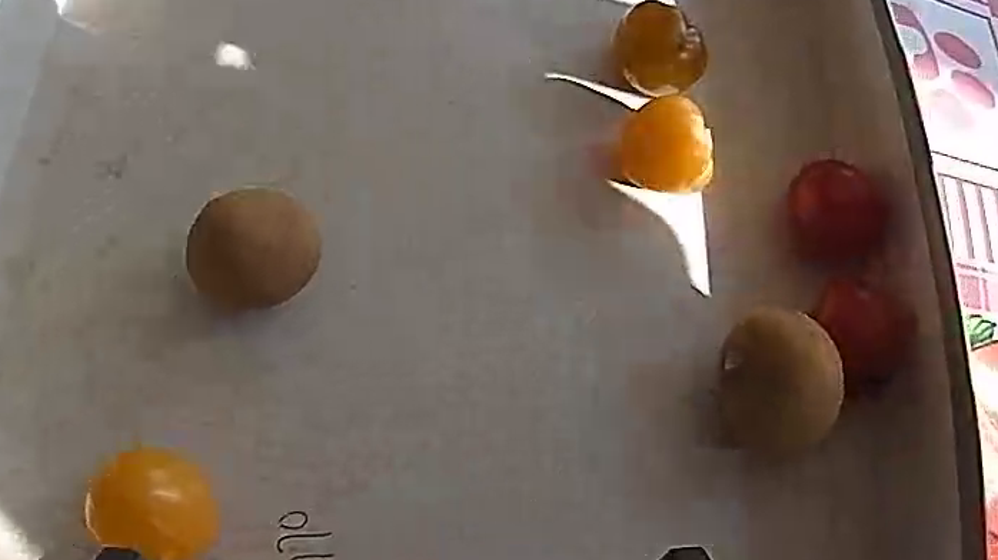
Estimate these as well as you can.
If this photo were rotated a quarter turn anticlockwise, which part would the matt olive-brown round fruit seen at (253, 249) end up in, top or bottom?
bottom
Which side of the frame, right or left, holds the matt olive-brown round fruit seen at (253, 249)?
left
